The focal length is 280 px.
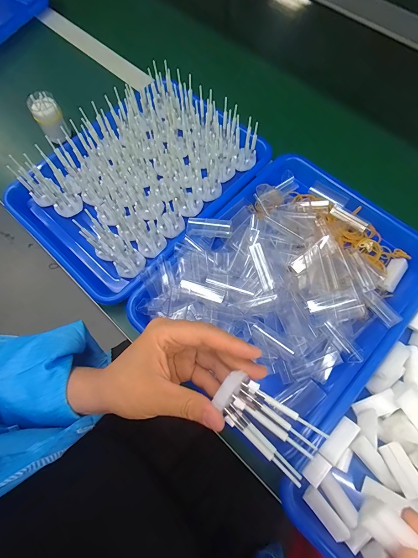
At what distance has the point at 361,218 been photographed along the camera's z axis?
0.387 meters

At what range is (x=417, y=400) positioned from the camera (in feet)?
0.930

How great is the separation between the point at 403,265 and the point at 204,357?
286mm

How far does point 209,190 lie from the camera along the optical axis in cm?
40.8

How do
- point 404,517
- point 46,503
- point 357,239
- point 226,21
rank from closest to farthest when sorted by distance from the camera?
point 404,517 → point 46,503 → point 357,239 → point 226,21

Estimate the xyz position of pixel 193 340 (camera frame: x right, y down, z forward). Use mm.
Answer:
(-11, 46, 210)

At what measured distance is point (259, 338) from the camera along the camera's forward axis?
1.082 feet

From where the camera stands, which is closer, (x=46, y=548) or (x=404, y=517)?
(x=404, y=517)

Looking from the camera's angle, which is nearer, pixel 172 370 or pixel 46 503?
pixel 172 370

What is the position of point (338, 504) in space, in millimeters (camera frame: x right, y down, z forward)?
(127, 221, 276)

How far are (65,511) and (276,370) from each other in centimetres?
26.3

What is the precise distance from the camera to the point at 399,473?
274 mm

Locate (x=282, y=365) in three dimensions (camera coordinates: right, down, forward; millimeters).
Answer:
(84, 99, 321)

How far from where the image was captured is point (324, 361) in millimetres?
314

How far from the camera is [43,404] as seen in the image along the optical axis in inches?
9.38

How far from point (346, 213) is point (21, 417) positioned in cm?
43.2

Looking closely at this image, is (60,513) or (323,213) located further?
(323,213)

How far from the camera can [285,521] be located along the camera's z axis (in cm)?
47.1

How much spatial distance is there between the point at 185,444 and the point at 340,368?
21.1 cm

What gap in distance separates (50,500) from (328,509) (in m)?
0.277

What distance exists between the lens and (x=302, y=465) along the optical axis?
280 millimetres

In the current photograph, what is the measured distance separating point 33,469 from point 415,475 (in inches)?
12.99

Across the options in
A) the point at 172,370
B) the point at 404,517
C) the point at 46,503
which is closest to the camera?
the point at 404,517
